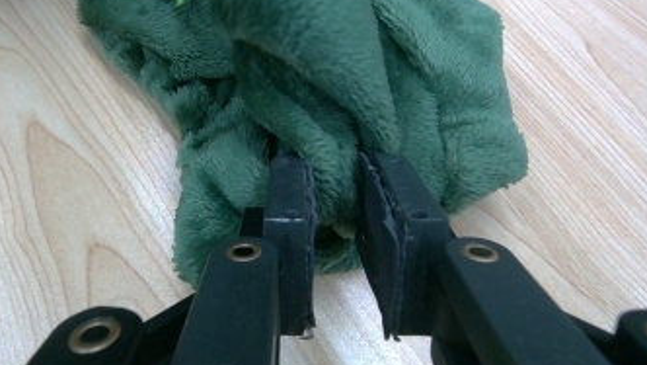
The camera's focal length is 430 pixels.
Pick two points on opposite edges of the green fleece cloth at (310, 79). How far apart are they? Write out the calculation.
Actual size ≈ 10.5 cm
Edges: (180, 130), (490, 9)
Size in the image = √((490 - 180)² + (130 - 9)²) = 333 px
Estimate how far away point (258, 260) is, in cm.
6.7
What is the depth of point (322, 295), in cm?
13.8
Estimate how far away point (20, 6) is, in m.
0.183
